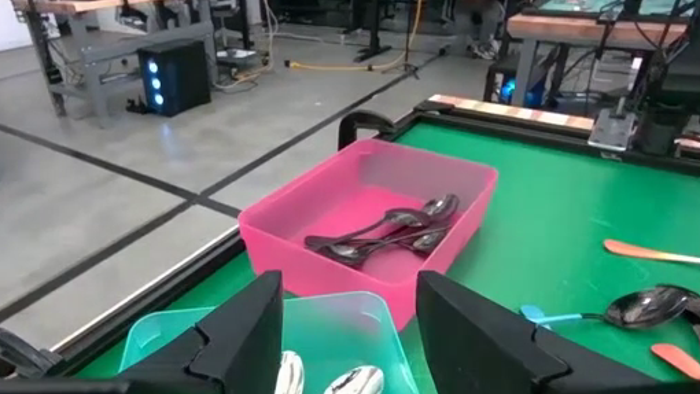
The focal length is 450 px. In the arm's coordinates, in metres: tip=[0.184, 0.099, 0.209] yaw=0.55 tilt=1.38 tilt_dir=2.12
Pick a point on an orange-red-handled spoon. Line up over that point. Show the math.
Orange-red-handled spoon: pixel (674, 354)
Where the gripper would land: below the image
Error right in the image ≈ 0.278 m
Error up in the image ≈ 0.158 m
Image right, in the arm's axes = (cos(yaw), sin(yaw)) = (cos(0.55), sin(0.55)) = (0.853, 0.523)
Image up, in the arm's axes = (-sin(yaw), cos(yaw)) = (-0.523, 0.853)
Move = error right * image right + error up * image up = 0.278 * (0.853, 0.523) + 0.158 * (-0.523, 0.853) = (0.155, 0.280) m
Goal = tip + move = (0.184, 0.099) + (0.155, 0.280) = (0.339, 0.379) m
Length of the move = sqrt(0.155^2 + 0.280^2) = 0.320 m
Lined up before the move (within 0.02 m)? 0.320 >= 0.02, so no
